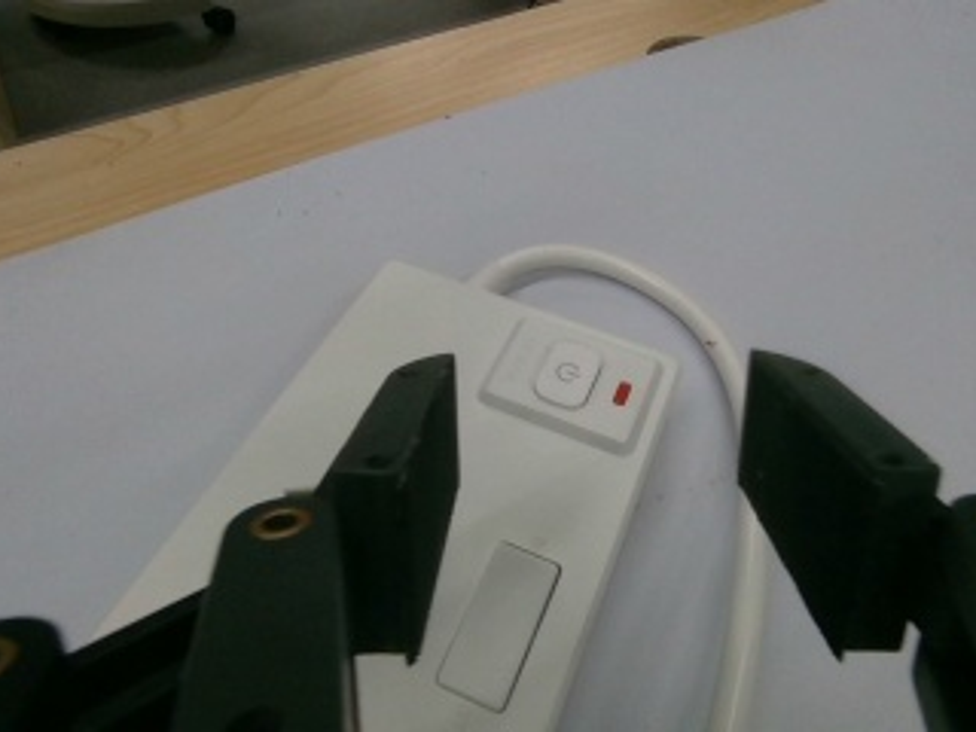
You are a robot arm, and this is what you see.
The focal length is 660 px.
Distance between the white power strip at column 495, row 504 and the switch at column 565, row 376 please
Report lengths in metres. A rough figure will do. That's roughly 0.04 metres.
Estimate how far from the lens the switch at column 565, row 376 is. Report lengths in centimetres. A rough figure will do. About 16 centimetres.
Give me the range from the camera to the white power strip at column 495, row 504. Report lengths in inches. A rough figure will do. Around 6 inches.
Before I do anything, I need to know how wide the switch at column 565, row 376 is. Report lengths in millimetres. Just about 13 millimetres.
